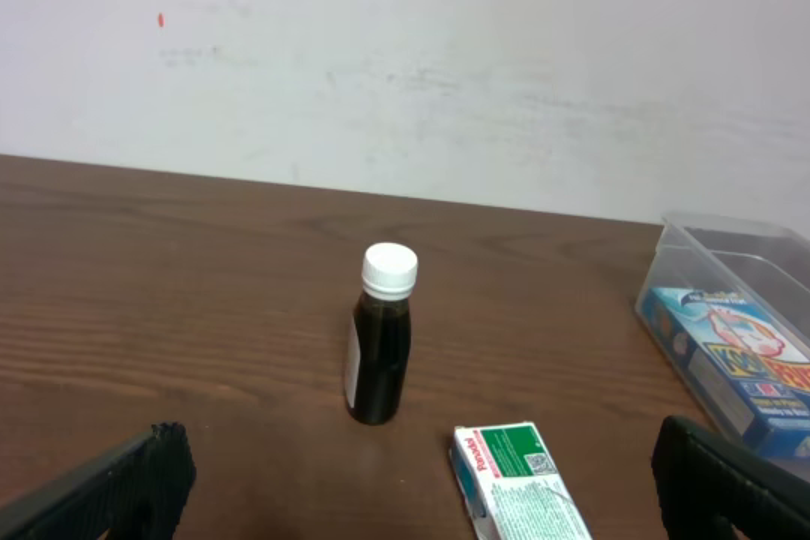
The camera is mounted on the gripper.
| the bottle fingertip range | 0.182 meters |
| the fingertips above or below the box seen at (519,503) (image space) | above |
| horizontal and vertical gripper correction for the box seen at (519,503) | 0.055 meters to the right; 0.138 meters down |
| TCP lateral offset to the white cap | 0.011 meters to the left |
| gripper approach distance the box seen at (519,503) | 0.096 meters |
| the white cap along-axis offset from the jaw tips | 0.162 meters |
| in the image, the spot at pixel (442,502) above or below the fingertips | below |
